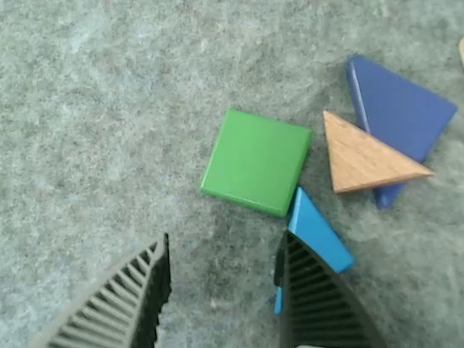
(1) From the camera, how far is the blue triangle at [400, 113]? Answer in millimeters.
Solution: Around 136 millimeters.
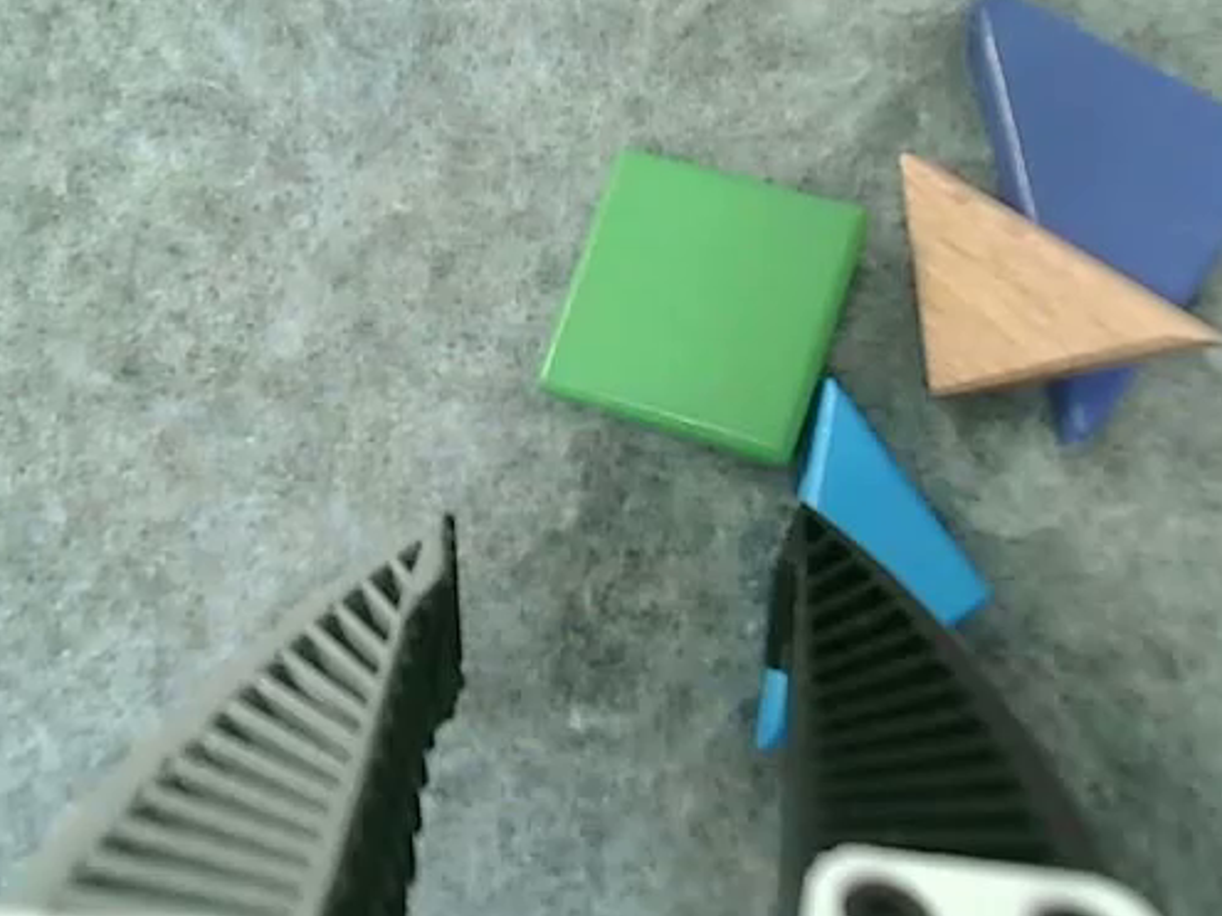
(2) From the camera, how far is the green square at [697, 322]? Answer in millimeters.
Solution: Around 136 millimeters.
